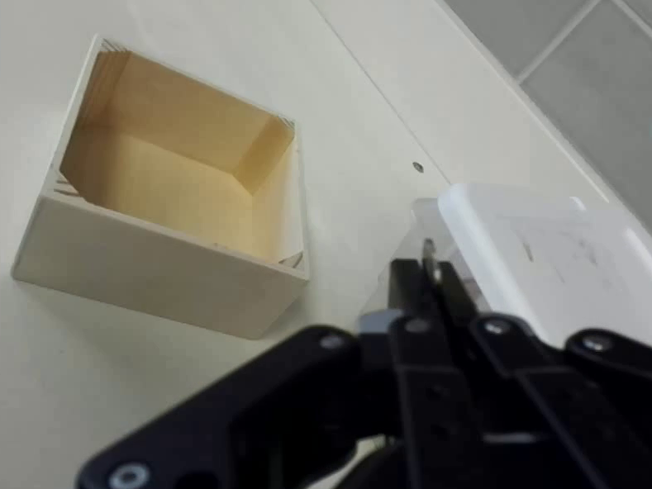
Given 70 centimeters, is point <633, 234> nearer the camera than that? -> yes
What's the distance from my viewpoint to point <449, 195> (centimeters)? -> approximately 30.6 centimeters
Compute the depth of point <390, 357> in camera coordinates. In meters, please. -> approximately 0.120 meters
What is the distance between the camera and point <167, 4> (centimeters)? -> approximately 50.3 centimeters
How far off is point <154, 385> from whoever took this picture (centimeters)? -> approximately 29.0 centimeters
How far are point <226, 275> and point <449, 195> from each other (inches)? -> approximately 4.6 inches
